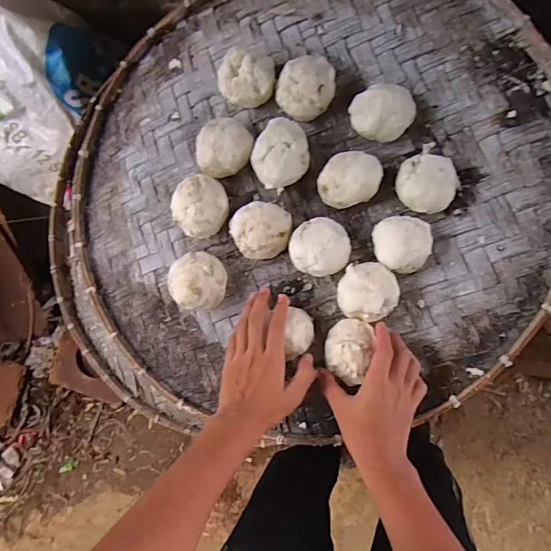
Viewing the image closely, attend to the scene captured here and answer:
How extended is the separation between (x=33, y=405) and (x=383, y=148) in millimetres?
1238

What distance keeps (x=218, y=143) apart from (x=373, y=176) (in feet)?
0.686

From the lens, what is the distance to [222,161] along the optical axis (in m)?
0.566

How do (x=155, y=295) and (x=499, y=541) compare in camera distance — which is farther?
(x=499, y=541)

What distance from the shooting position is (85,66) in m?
0.800

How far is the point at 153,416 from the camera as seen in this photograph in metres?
0.654

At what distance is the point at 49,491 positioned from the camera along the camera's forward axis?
4.042ft

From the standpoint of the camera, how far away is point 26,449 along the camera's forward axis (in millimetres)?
1241

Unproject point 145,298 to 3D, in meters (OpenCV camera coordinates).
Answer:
(-0.199, 0.035, 0.638)

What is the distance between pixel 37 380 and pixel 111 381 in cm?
74.0

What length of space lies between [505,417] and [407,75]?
3.152 ft

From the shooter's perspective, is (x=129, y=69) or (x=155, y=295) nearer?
(x=155, y=295)

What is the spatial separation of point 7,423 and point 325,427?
3.667 feet

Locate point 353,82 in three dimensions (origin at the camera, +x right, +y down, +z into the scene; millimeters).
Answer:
(113, -280, 603)

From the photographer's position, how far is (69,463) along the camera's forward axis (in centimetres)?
123.9

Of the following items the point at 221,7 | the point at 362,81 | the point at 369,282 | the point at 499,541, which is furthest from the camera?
the point at 499,541

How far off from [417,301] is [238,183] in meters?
0.302

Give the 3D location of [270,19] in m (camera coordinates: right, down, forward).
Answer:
(-0.008, -0.390, 0.632)

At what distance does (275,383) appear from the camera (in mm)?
497

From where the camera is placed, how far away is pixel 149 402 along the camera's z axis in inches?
26.04

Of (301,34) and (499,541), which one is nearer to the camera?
(301,34)

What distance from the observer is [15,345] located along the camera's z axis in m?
1.259

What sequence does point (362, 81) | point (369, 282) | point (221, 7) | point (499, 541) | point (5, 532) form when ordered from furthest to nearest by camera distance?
point (5, 532) > point (499, 541) > point (221, 7) > point (362, 81) > point (369, 282)
